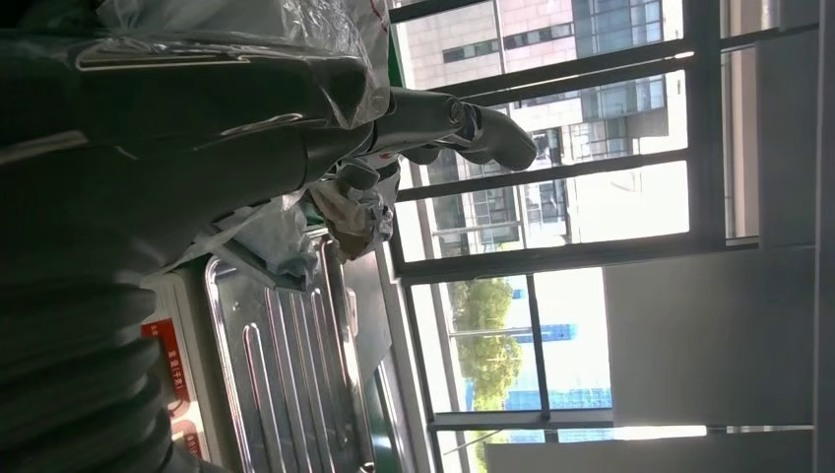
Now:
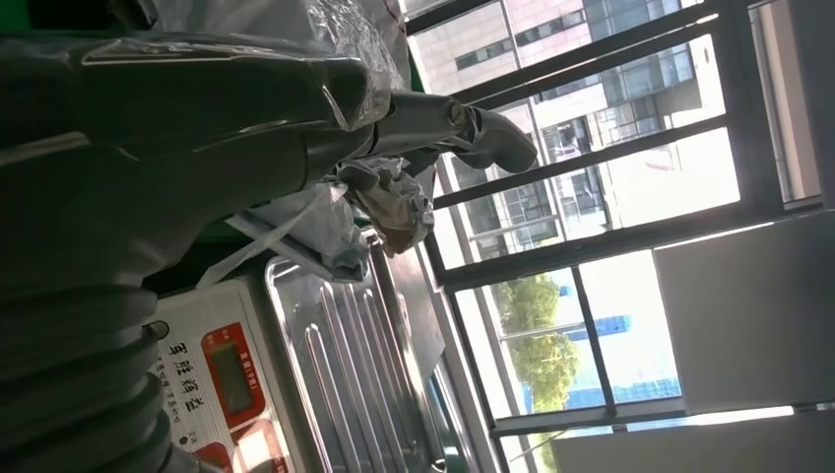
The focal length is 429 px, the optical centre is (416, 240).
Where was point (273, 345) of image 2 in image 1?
[205, 343]
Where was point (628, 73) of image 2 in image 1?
[606, 92]
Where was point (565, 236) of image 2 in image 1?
[525, 243]
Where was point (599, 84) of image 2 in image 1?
[577, 98]
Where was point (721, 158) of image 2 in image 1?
[677, 188]
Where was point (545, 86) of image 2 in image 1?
[526, 94]
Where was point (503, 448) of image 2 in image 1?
[439, 442]
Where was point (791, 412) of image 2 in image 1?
[704, 432]
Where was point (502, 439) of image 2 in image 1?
[439, 432]
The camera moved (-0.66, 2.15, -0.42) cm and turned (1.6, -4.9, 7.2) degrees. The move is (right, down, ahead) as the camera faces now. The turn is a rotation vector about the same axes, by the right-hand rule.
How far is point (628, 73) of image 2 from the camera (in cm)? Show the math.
Same point in image 1: (606, 92)
Lens distortion: small
Without the rotation = (606, 92) rotated by (-1.6, 4.9, -7.2) degrees = (629, 74)
Disparity in x = 629 − 628 = 1 px, too small to triangulate
Depth by eye ≈ 230.2 cm
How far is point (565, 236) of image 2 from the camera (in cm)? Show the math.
Same point in image 1: (525, 243)
Lens distortion: small
Without the rotation = (525, 243) rotated by (-1.6, 4.9, -7.2) degrees = (565, 239)
Disparity in y = 239 − 236 = 3 px, too small to triangulate
Depth by eye ≈ 259.8 cm
